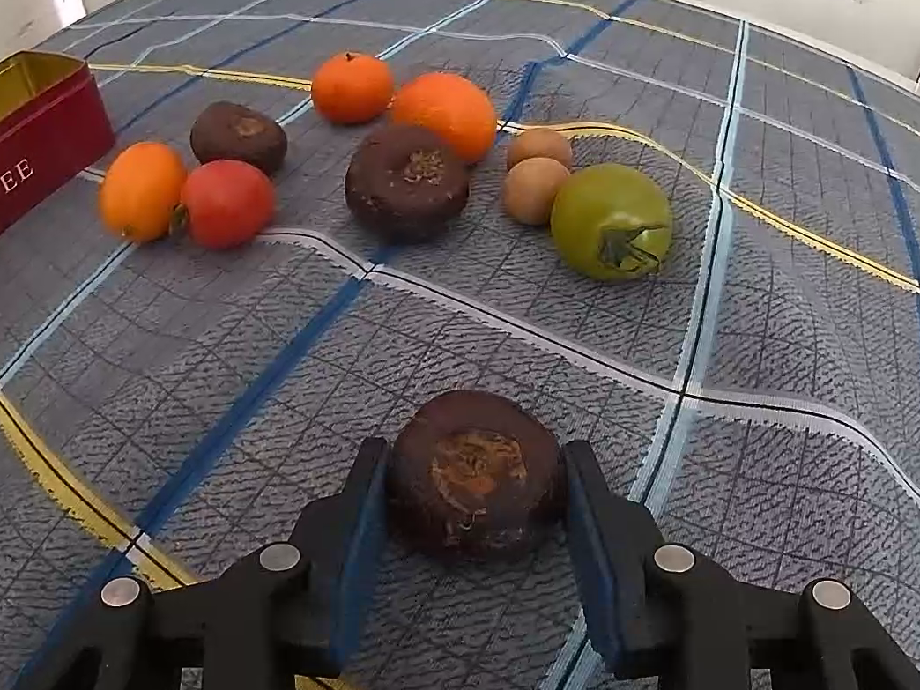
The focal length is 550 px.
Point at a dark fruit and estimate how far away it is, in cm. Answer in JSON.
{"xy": [473, 471], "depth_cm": 10.4}
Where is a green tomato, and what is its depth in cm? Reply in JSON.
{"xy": [611, 220], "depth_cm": 15.4}
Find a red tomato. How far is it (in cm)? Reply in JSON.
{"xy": [229, 200], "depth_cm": 16.8}
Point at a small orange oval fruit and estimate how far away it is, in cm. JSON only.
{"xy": [141, 188], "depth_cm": 16.7}
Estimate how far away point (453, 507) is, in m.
0.10
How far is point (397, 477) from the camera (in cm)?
10.7
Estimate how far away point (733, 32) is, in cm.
38.1
